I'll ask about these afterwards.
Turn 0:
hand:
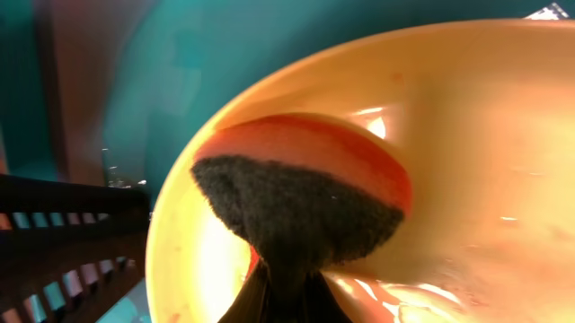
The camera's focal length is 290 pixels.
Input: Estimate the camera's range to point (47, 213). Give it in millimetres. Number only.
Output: 105
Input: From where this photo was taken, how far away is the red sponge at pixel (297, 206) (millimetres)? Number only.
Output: 72
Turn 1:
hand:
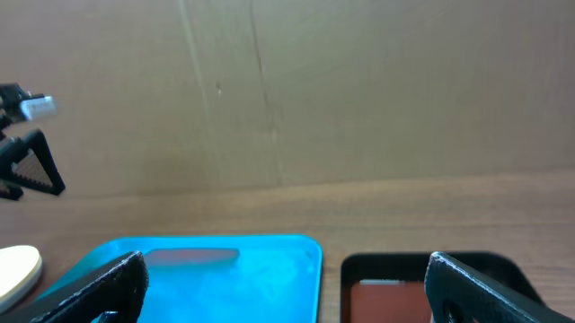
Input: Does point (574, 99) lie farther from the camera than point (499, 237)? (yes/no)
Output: yes
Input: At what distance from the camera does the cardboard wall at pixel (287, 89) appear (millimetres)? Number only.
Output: 585
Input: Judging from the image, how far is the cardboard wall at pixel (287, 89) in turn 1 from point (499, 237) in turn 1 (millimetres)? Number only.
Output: 426
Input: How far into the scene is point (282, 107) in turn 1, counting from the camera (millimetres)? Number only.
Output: 601
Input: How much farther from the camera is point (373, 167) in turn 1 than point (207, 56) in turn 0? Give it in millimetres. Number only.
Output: 508
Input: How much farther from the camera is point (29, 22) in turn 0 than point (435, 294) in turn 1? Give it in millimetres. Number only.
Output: 39
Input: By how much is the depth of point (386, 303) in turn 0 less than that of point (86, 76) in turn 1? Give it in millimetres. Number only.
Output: 568
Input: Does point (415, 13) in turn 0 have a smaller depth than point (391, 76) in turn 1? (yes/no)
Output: yes
